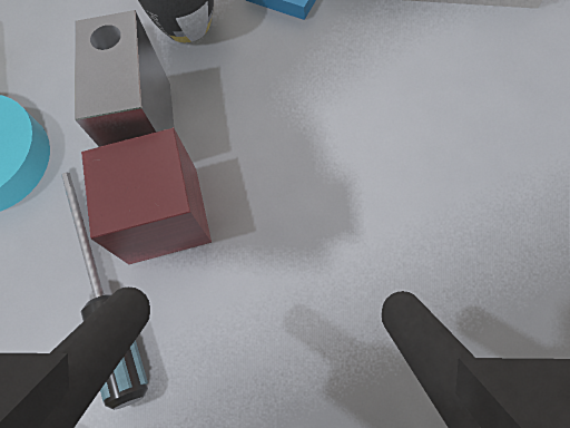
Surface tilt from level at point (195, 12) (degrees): 83
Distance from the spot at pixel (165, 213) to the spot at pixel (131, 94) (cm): 6
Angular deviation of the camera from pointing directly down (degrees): 21
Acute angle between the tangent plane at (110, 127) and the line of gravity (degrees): 0
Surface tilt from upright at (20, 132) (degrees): 90
